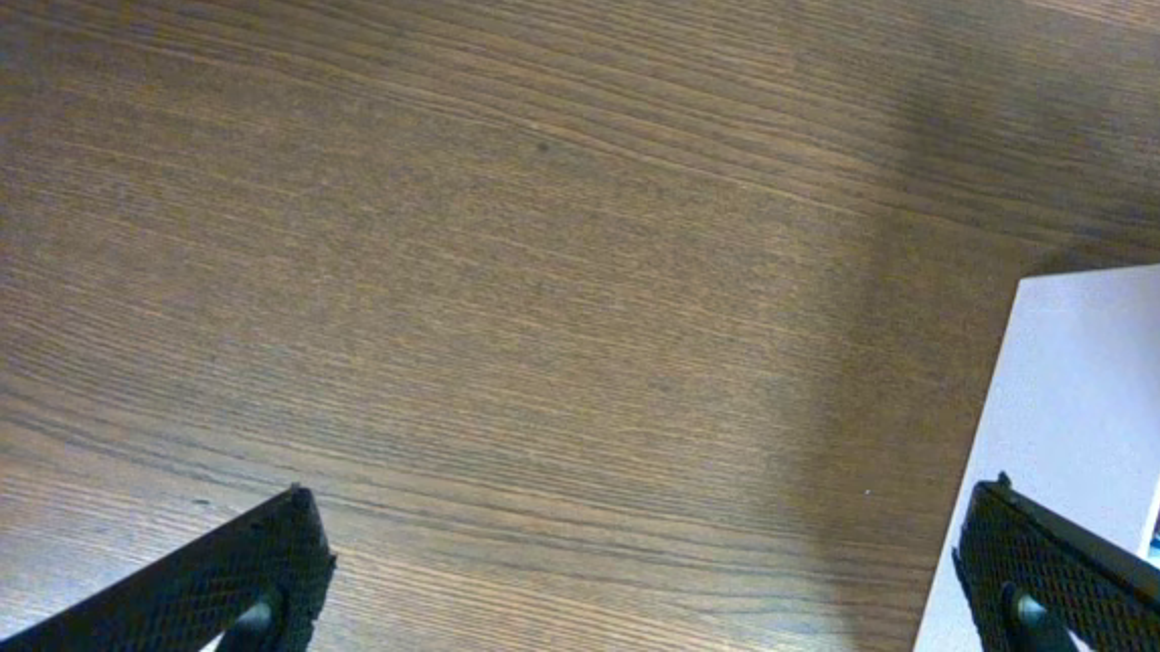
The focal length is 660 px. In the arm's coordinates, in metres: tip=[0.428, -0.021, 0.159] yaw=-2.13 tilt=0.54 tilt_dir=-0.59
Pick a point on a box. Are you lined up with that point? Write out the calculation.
Box: pixel (1108, 327)
Where the gripper would land: (637, 407)
Error right in the picture ≈ 0.150 m
Error up in the picture ≈ 0.031 m
Picture right, in the arm's axes = (cos(yaw), sin(yaw)) = (cos(-2.13), sin(-2.13)) = (-0.531, -0.848)
Picture up, in the arm's axes = (-sin(yaw), cos(yaw)) = (0.848, -0.531)
Move = error right × picture right + error up × picture up = 0.150 × (-0.531, -0.848) + 0.031 × (0.848, -0.531) = (-0.053, -0.144) m
Target = tip + move = (0.428, -0.021) + (-0.053, -0.144) = (0.375, -0.165) m
Distance to move = √((-0.053)² + (-0.144)²) = 0.153 m
Lined up (within 0.02 m)? 0.153 ≥ 0.02, so no
